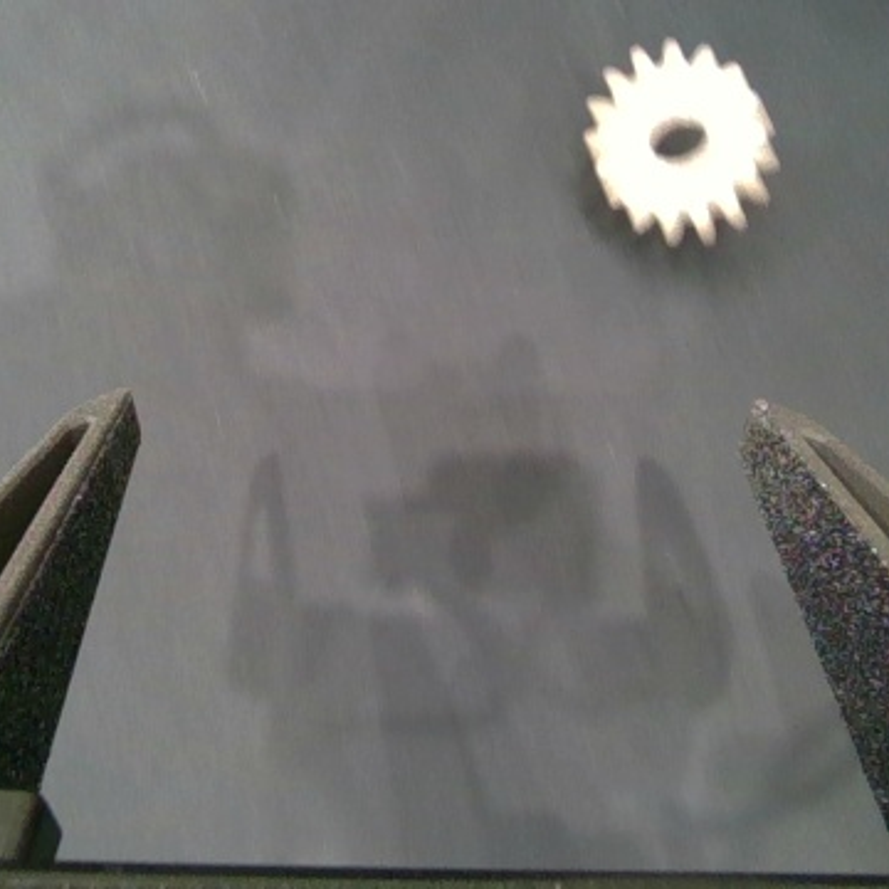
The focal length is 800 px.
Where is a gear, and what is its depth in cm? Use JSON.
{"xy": [677, 139], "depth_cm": 19.5}
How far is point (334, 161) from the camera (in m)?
0.21
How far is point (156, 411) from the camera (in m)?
0.22
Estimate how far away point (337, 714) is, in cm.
21.2
